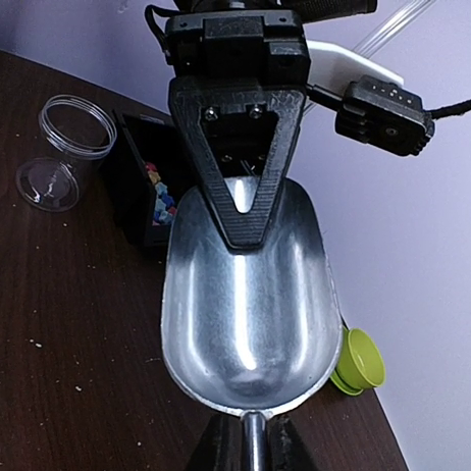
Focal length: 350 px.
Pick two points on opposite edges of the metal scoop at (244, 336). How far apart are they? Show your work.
Actual size ≈ 5.7 cm
Opposite edges: (162, 345), (341, 327)
Size in the image = √((341 - 162)² + (345 - 327)²) = 180 px
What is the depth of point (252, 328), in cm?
12.5
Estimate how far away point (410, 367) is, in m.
0.591
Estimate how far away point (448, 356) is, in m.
0.548
